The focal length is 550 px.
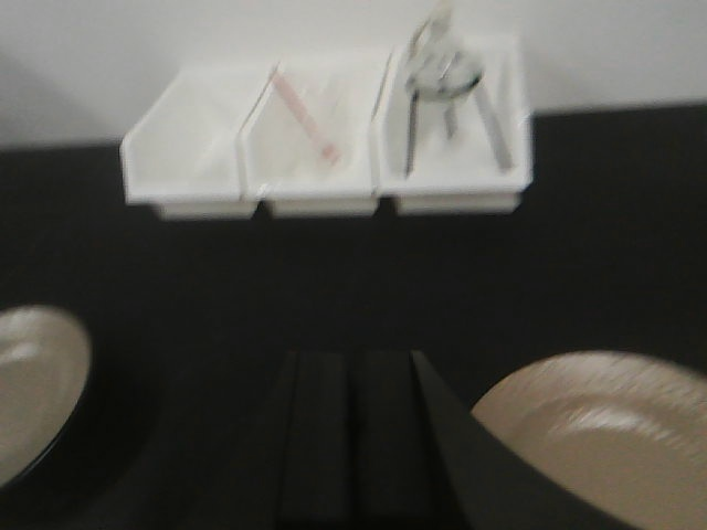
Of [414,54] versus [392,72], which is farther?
[392,72]

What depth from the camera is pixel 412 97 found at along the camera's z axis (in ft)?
1.978

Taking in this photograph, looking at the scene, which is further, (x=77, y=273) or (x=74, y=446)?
(x=77, y=273)

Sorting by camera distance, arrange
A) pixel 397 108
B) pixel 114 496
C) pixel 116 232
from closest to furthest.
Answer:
pixel 114 496, pixel 397 108, pixel 116 232

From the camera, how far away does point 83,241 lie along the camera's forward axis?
74.6cm

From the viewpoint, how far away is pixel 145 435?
0.502 metres

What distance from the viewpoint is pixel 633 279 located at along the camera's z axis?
517mm

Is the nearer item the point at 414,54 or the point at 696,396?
the point at 696,396

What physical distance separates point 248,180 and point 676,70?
53.8cm

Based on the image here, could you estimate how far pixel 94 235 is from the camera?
75.0 cm

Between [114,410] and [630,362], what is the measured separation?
1.503ft

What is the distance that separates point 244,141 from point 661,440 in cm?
49.8

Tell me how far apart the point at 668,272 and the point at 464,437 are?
51.4 cm

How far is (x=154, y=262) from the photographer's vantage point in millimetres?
681

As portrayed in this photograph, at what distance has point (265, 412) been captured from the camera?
9.5cm

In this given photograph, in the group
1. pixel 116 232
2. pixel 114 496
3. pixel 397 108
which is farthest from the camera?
pixel 116 232

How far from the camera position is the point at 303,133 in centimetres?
72.0

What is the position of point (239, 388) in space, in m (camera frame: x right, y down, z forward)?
(-0.108, 0.133, 0.519)

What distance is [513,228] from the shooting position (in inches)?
23.60

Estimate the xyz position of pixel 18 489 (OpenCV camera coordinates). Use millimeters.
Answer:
(-299, 216, 490)

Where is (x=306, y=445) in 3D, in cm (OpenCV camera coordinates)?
(-0.7, 3.1, 8.6)

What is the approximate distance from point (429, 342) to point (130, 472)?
0.286 meters

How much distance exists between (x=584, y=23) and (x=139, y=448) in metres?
0.668
